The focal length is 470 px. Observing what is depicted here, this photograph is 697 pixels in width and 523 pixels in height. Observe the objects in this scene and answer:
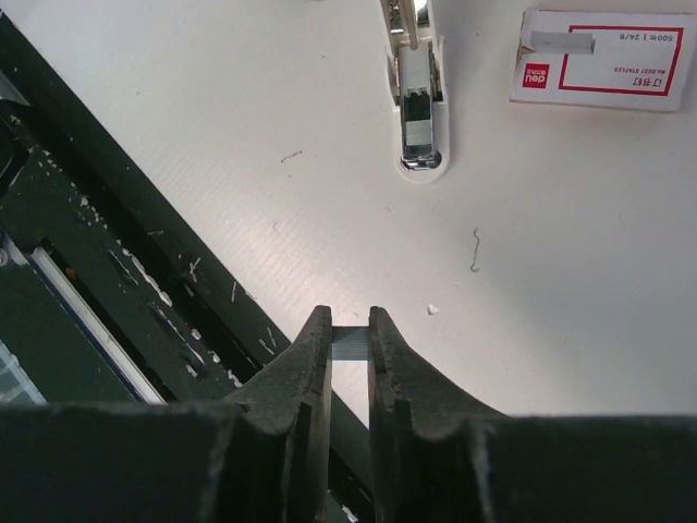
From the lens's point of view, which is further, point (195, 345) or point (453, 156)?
point (195, 345)

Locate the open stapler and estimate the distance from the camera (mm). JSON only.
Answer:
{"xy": [419, 109], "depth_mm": 215}

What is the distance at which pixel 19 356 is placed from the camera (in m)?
0.31

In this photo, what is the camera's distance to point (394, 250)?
240 mm

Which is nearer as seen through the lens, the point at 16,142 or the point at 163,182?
the point at 163,182

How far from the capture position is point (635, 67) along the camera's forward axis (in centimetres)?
18.8

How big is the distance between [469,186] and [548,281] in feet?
0.19

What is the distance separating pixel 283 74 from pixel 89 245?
0.531 feet

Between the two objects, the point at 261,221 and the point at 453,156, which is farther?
the point at 261,221

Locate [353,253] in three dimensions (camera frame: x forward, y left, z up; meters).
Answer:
(0.246, -0.003, 0.004)

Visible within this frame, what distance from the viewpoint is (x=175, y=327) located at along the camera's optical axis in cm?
28.0

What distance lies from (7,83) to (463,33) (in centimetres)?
30.1

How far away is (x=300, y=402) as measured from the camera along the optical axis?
0.08m

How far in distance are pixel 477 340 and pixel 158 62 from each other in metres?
0.24

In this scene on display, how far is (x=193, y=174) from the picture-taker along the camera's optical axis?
0.27m

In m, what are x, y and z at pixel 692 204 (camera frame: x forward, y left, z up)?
(0.199, -0.150, 0.025)

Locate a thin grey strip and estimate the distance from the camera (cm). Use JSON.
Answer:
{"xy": [350, 343], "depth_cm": 14.4}

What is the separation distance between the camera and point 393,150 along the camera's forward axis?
237 mm

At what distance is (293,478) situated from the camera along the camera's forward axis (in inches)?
2.07
